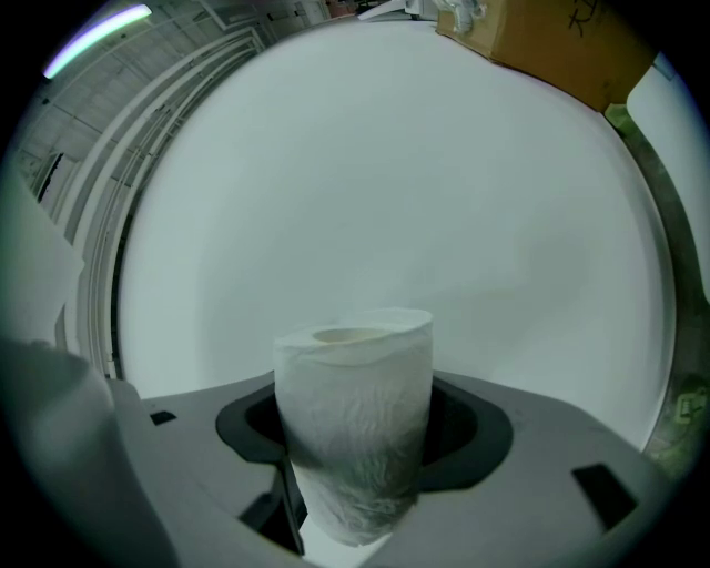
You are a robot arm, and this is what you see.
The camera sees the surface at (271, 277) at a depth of 187 mm.
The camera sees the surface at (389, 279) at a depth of 161 mm.
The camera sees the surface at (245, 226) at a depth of 204 mm.
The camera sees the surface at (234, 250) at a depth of 203 mm.
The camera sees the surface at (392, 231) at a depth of 167 mm.
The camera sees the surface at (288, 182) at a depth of 200 mm.
